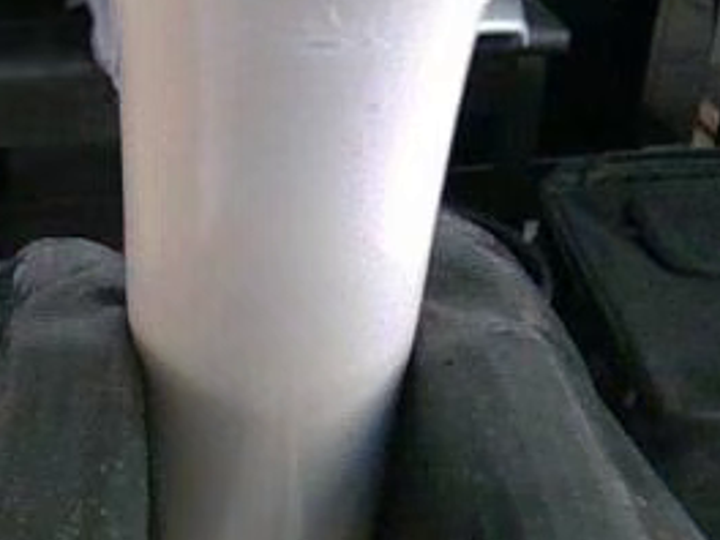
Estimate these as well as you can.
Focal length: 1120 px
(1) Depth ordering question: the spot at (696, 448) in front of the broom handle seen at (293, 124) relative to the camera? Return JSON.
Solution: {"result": false}
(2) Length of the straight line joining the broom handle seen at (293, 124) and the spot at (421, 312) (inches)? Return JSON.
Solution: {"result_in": 0.9}
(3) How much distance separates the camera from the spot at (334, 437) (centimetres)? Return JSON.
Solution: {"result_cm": 7.8}
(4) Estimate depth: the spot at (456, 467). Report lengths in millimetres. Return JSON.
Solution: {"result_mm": 72}
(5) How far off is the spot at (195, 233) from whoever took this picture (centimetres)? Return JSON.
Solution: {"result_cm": 6.9}
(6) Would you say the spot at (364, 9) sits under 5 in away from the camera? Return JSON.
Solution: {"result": true}
